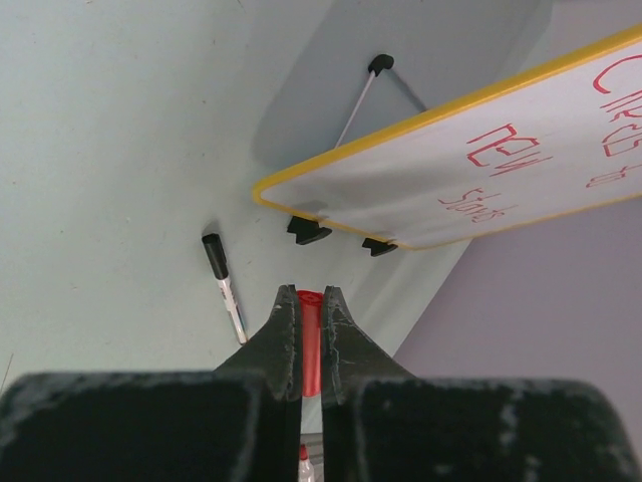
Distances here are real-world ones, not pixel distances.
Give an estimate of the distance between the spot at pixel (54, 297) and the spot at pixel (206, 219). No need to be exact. Looks like 10 centimeters.
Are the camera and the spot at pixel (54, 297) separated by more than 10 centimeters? yep
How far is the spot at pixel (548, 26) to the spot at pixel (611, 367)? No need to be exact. Roughly 56 centimeters.
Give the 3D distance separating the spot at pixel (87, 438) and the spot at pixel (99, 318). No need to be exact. approx 28 centimeters
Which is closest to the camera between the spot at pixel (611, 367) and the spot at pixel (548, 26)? The spot at pixel (548, 26), I think.
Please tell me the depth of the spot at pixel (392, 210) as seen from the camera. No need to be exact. 37 centimeters from the camera.
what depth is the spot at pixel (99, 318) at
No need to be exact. The camera is 28 centimeters from the spot at pixel (99, 318).
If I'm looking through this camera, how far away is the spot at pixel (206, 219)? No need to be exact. The depth is 30 centimeters.
